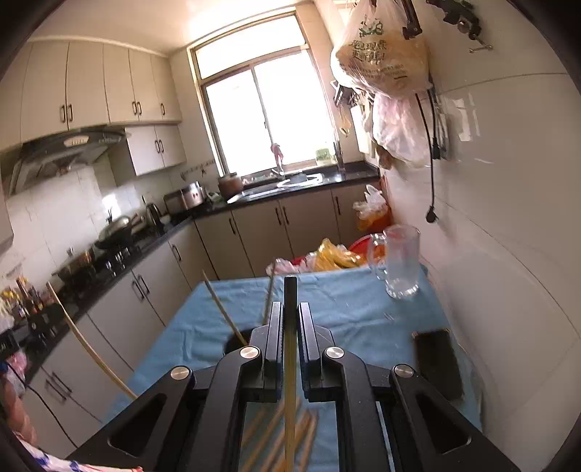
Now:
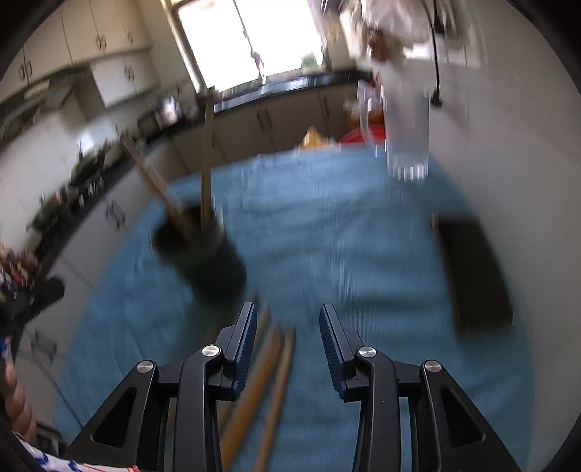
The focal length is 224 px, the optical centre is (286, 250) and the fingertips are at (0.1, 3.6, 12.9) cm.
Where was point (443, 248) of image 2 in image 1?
[417, 355]
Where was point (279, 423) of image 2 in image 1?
[306, 464]
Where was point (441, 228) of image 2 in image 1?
[418, 341]
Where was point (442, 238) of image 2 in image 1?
[417, 347]
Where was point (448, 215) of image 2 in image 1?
[426, 330]
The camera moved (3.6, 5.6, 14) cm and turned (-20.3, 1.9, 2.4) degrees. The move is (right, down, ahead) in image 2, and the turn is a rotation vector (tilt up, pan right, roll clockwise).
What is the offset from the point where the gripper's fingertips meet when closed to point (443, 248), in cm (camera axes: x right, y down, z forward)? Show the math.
Match in image 1: (417, 355)
Lens distortion: too large to triangulate
Depth: about 21.4 cm
Right of the camera: about 18.3 cm
Down from the camera: about -0.3 cm
Offset = (right, down, depth) - fingertips = (18.3, -0.3, 21.4) - (0.1, 3.6, 12.9) = (18.2, -3.9, 8.5) cm
Between the fingers? no
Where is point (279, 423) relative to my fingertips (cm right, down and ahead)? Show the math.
Match in image 1: (306, 464)
Lens distortion: too large to triangulate
Depth: about 15.0 cm
Right of the camera: about -0.6 cm
Down from the camera: about 14.9 cm
Offset = (right, down, depth) - fingertips = (-0.6, 14.9, 15.0) - (0.1, 3.6, 12.9) = (-0.7, 11.3, 2.1) cm
Between the fingers? no
